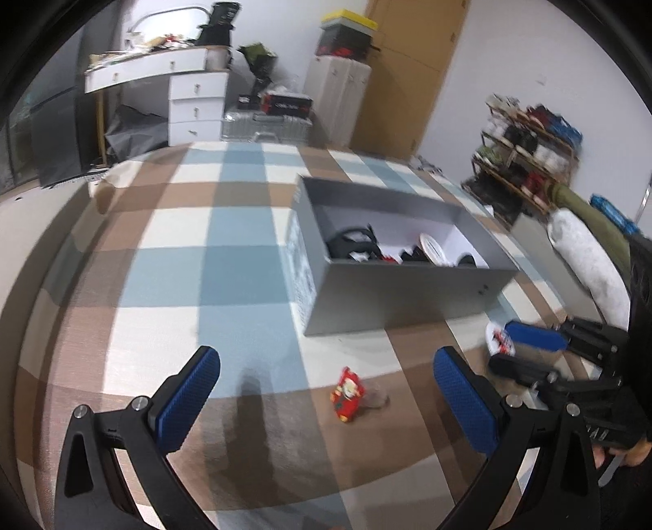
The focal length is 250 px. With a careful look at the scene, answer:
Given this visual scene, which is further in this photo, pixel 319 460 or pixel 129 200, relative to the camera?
pixel 129 200

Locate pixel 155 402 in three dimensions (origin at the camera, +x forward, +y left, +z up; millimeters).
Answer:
(61, 56, -41)

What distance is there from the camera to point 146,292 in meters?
0.15

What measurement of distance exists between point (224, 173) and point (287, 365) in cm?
26.6

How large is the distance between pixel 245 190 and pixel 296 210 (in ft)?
0.42

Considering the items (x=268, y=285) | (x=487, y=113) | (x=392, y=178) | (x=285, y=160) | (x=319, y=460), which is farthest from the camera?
(x=487, y=113)

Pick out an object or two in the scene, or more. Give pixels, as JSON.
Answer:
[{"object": "red ring", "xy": [346, 393]}]

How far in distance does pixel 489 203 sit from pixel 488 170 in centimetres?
21.9

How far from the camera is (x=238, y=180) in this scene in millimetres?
284

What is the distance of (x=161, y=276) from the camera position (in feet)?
0.52

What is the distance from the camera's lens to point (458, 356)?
0.311 ft

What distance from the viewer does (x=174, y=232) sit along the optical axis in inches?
7.64

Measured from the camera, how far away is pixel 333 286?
12.5cm

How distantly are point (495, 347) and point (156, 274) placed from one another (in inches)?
9.92

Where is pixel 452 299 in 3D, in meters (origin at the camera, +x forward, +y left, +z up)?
(0.171, -0.094, -0.015)

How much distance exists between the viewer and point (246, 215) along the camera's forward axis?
0.770 ft

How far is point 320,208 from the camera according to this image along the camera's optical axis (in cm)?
19.8

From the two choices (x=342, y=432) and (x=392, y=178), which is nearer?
(x=342, y=432)
